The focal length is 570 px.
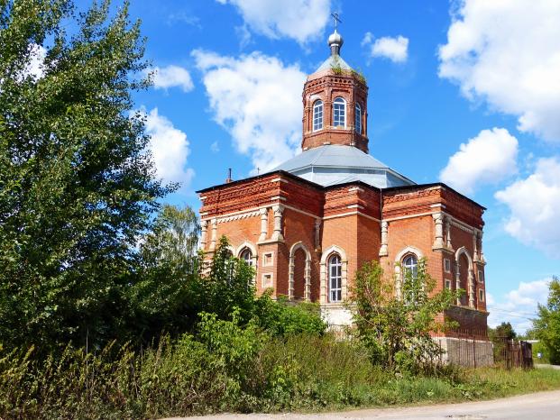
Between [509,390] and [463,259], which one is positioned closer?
[509,390]

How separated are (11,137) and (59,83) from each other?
1.44 metres

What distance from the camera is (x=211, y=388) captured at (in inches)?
383

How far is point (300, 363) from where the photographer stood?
12168 mm

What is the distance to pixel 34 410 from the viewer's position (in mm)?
8012

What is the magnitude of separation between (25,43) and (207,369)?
6.56m

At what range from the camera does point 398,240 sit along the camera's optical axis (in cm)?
2309

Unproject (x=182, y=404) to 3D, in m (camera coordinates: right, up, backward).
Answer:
(-1.57, -3.14, -9.27)

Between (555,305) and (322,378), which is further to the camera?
(555,305)

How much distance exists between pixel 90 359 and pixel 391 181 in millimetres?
19392

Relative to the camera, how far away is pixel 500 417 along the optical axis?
9.66 metres

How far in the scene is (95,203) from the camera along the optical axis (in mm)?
9783

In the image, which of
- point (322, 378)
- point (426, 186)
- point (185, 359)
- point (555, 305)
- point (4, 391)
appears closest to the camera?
point (4, 391)

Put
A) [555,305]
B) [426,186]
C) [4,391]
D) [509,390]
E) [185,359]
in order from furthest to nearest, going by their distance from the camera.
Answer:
[555,305]
[426,186]
[509,390]
[185,359]
[4,391]

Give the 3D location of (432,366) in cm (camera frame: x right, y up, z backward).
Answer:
(386, -396, -1443)

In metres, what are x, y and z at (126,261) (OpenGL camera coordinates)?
(-2.84, -0.96, -10.63)

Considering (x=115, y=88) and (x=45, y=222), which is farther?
(x=115, y=88)

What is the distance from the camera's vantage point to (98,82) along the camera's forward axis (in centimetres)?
1083

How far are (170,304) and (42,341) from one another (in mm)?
2520

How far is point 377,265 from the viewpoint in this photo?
15403 mm

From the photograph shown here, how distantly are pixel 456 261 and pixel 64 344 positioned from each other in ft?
56.5

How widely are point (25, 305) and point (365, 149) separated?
2455 centimetres

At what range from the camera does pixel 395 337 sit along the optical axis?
46.8 feet
